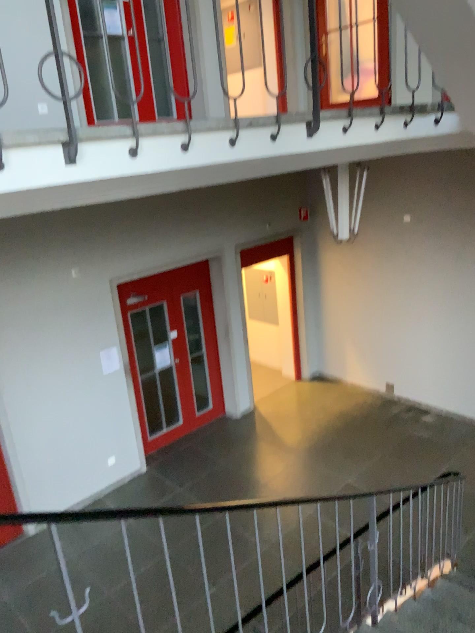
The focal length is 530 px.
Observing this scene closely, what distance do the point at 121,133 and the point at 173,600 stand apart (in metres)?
2.24

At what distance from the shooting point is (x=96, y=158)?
223 centimetres

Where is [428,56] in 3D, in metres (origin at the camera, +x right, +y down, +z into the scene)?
(0.91, -1.20, 2.51)

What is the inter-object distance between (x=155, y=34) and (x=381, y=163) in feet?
9.40

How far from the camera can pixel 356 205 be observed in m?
4.81

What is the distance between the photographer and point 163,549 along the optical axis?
6.68ft

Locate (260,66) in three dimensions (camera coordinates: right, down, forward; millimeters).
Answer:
(116, -1201, 2621)

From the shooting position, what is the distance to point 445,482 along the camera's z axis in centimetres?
405

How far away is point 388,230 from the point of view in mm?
4887

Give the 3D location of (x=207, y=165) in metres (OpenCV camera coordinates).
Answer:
(-0.14, -0.70, 2.56)

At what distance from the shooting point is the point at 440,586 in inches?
154

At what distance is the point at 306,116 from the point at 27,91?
1563 mm

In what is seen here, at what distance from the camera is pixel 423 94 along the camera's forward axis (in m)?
3.50

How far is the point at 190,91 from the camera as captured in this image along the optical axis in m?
2.41

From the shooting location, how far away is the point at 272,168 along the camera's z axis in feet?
9.66

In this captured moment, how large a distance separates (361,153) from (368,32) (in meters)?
0.69

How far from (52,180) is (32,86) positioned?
350 millimetres
